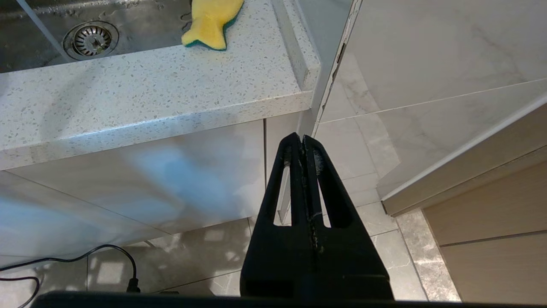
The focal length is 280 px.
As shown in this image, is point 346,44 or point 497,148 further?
point 497,148

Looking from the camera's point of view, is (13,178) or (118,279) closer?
(13,178)

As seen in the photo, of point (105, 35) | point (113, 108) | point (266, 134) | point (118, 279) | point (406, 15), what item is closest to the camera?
point (406, 15)

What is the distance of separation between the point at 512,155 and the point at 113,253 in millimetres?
1214

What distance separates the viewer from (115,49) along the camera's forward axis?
0.581 m

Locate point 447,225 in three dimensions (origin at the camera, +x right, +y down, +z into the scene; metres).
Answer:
(0.587, 0.244, 0.936)

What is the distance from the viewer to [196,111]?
1.000 ft

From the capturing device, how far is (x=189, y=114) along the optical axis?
0.997ft

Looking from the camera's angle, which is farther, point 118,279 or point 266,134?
point 118,279

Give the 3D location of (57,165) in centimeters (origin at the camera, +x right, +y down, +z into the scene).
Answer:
(-29.3, 1.5, 36.8)

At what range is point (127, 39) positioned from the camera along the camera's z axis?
0.593 metres

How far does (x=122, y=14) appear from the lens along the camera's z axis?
24.36 inches

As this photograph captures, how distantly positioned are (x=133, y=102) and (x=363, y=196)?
761 mm

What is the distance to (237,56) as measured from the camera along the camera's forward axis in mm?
336

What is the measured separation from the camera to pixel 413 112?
0.389 metres

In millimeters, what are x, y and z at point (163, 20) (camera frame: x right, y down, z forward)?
(-254, -302, 620)

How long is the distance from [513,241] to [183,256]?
3.339ft

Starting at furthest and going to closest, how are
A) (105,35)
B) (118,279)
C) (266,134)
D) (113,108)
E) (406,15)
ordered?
(118,279) → (105,35) → (266,134) → (113,108) → (406,15)

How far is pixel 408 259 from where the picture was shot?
101.7 centimetres

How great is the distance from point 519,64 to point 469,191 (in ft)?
1.920

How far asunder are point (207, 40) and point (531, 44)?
354 mm

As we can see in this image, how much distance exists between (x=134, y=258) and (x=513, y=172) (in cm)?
117.0

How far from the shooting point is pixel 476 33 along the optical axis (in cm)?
25.7
